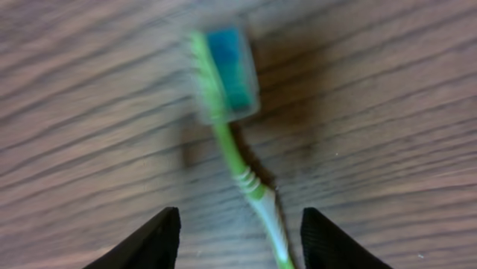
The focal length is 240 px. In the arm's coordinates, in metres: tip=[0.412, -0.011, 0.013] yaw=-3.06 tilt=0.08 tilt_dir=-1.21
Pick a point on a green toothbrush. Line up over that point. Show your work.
Green toothbrush: at (226, 78)
Going straight down, the gripper lands at: (237, 188)
Offset right in the image ≈ -0.005 m
Offset up in the image ≈ 0.054 m
Image right, in the arm's axes = (cos(yaw), sin(yaw)) = (cos(-3.06), sin(-3.06)) = (-0.997, -0.082)
Image up, in the arm's axes = (-sin(yaw), cos(yaw)) = (0.082, -0.997)
Move = offset right × image right + offset up × image up = -0.005 × (-0.997, -0.082) + 0.054 × (0.082, -0.997) = (0.009, -0.053) m
Goal = tip + move = (0.412, -0.011) + (0.009, -0.053) = (0.421, -0.064) m
Length of the move = √(0.009² + (-0.053)²) = 0.054 m
Lined up before the move (within 0.02 m)? 0.054 ≥ 0.02, so no
